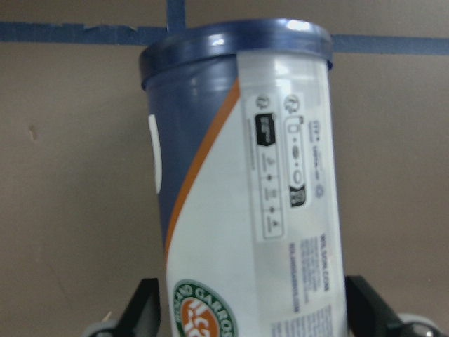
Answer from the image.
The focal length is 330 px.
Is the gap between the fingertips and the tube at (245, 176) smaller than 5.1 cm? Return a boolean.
false
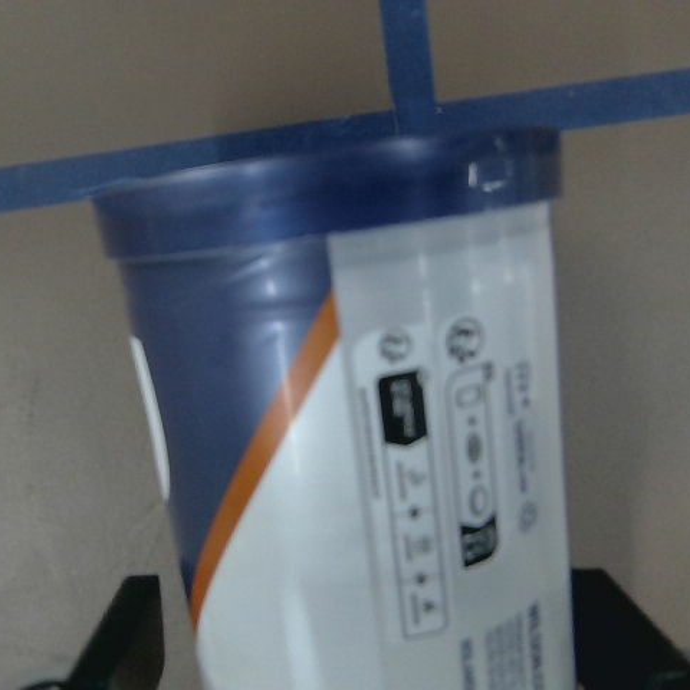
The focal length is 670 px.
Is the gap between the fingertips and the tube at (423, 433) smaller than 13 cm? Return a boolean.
true
